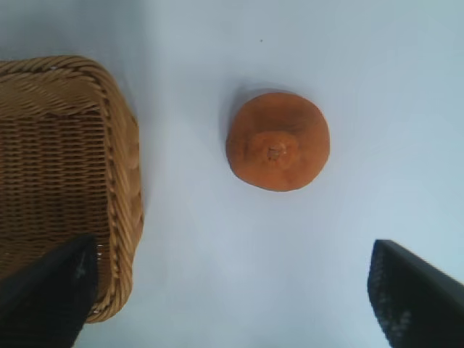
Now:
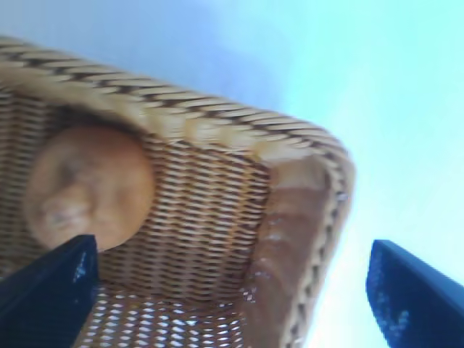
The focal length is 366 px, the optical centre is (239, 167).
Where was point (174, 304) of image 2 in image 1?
hidden
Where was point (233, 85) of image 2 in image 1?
hidden
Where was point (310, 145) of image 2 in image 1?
[73, 70]
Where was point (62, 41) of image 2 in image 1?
out of view
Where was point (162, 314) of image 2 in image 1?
hidden
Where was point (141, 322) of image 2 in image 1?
hidden
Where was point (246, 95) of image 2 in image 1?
hidden
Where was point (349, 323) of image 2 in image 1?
[240, 225]
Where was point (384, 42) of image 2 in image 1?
out of view
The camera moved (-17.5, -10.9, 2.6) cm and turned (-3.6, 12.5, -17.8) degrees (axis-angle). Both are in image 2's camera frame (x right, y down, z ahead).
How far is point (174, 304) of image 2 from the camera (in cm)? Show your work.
Match in image 1: hidden, so can't triangulate
Estimated depth ≈ 27.9 cm
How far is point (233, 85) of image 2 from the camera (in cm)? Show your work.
Match in image 1: hidden, so can't triangulate
Estimated depth ≈ 26.0 cm
